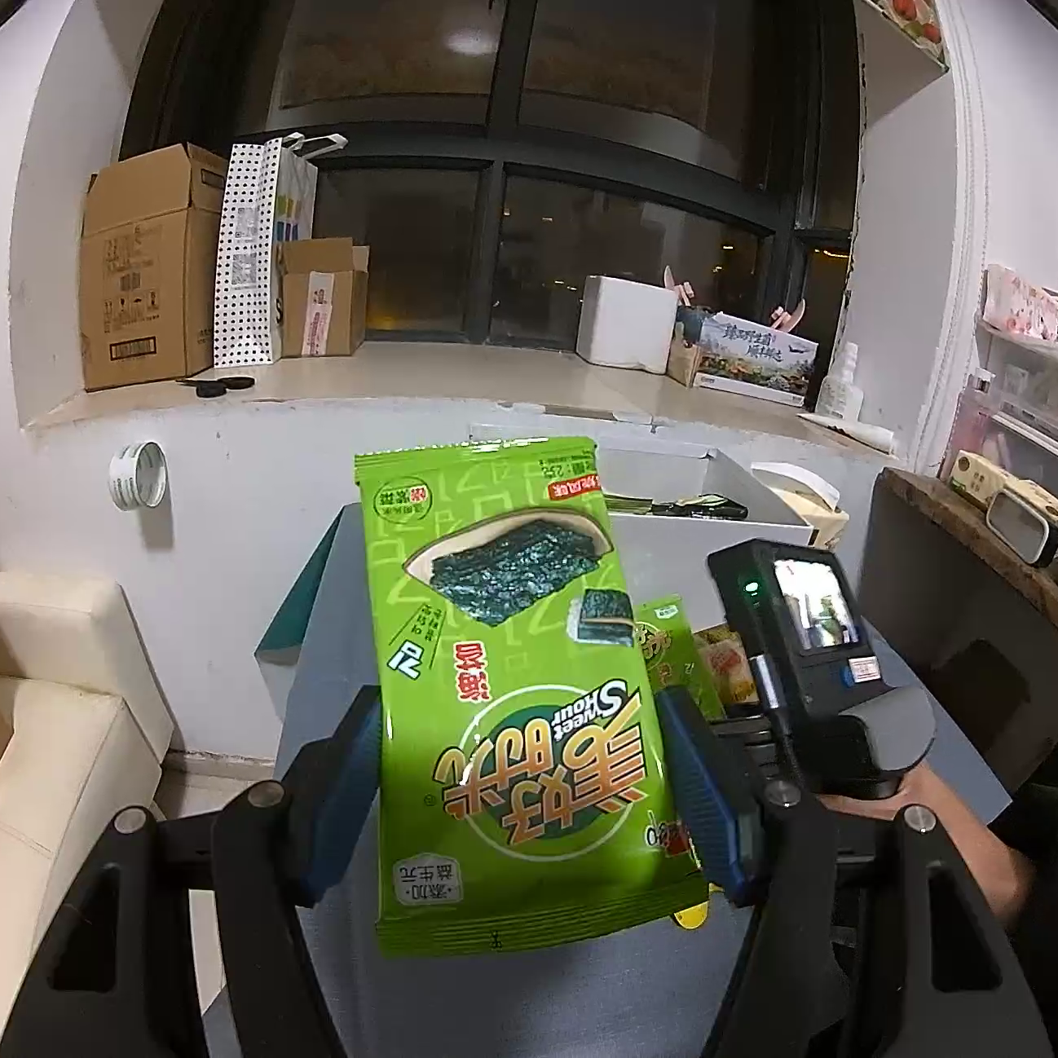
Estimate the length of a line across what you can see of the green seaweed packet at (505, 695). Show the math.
Actual size ~ 6.2 cm
Edge pixels: (383, 706), (648, 684)
Apparent size = sqrt((648 - 383)**2 + (706 - 684)**2) = 266 px
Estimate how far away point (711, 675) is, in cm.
31.2
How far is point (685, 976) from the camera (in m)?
0.18
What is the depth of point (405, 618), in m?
0.12
